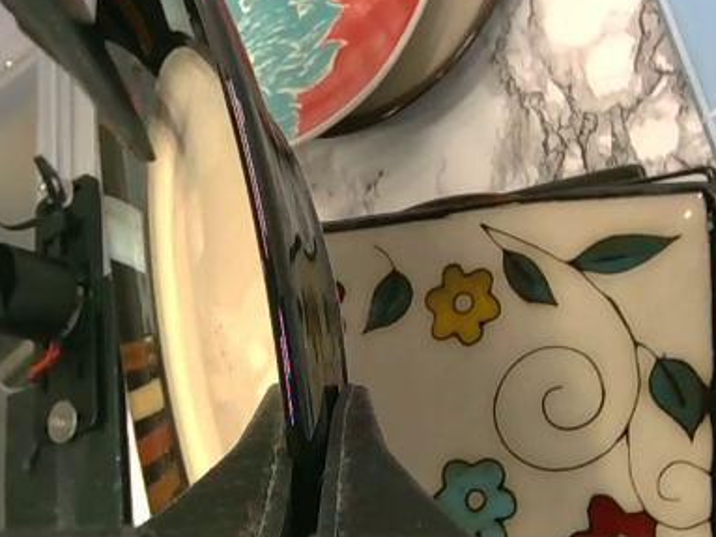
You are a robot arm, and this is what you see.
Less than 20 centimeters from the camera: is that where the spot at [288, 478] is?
Yes
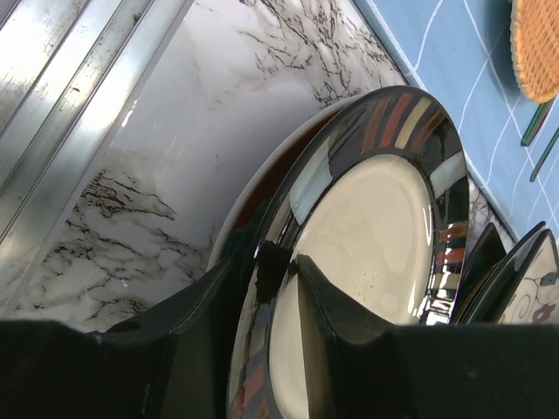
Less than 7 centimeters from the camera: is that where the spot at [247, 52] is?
No
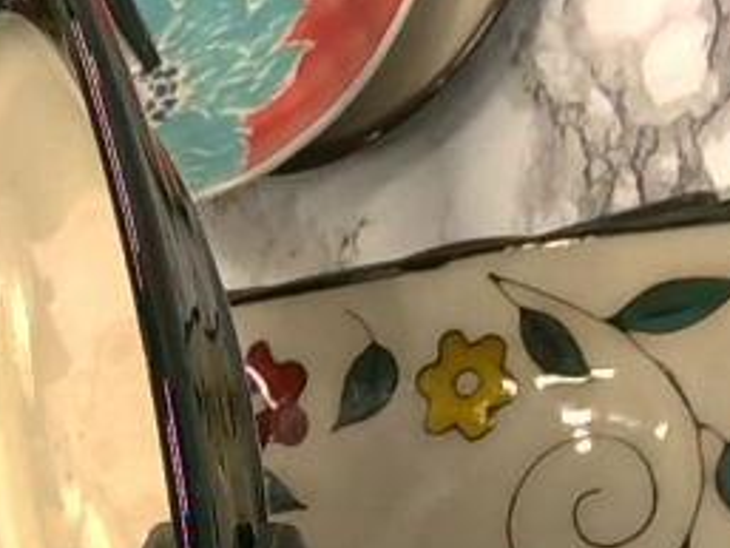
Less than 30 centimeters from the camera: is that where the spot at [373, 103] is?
No
